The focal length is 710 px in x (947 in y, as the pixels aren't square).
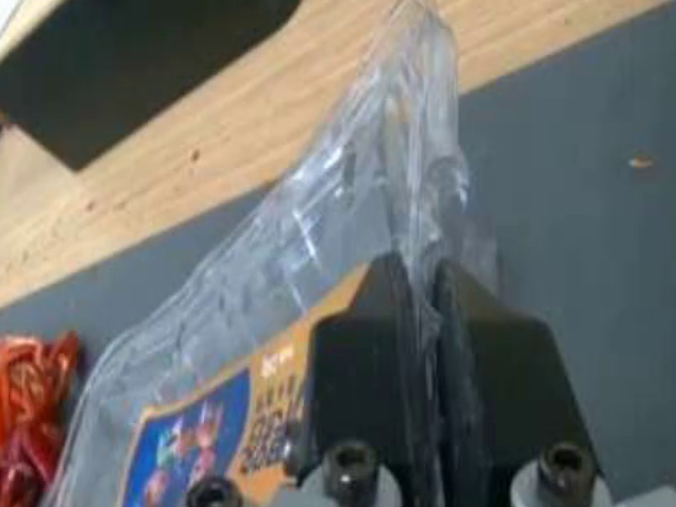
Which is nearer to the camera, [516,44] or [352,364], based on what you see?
[352,364]

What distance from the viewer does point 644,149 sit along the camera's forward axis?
8.02 inches

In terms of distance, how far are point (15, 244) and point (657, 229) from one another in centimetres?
47.1

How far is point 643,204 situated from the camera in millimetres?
197

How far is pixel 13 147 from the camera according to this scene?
2.087ft

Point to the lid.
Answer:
[342, 229]

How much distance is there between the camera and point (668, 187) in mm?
194

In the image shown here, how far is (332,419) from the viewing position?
0.100m

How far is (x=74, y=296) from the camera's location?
419 millimetres

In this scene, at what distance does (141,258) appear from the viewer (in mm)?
386

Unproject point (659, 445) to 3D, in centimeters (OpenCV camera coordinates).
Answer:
(7.7, 3.5, 16.6)

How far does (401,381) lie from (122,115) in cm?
39.0

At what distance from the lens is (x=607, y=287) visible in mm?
193

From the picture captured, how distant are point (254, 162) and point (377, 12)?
82mm

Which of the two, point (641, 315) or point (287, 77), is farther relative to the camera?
point (287, 77)

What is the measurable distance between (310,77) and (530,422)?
27.0 cm

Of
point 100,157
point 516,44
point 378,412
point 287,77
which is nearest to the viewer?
point 378,412

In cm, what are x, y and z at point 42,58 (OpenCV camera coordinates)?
(-17.9, -8.8, 43.2)
